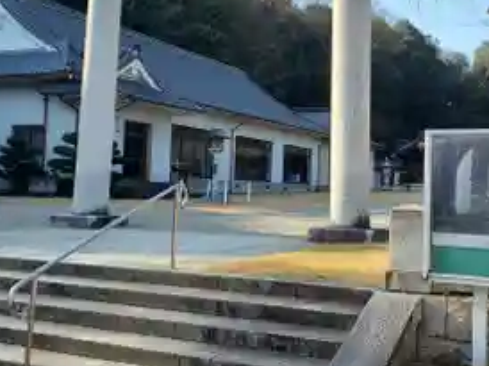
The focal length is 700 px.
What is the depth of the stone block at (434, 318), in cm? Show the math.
Endpoints: (435, 295), (433, 337)
Physical size ≈ 29.6 cm
Apparent size = sqrt((435 - 433)^2 + (337 - 295)^2) = 42 px
Depth = focal length * physical size / apparent size = 700 * 29.6 / 42 = 493.3 cm
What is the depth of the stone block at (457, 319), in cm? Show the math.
Endpoints: (459, 296), (459, 342)
Physical size ≈ 31.1 cm
Apparent size = 342 - 296 = 46 px
Depth = focal length * physical size / apparent size = 700 * 31.1 / 46 = 473.3 cm
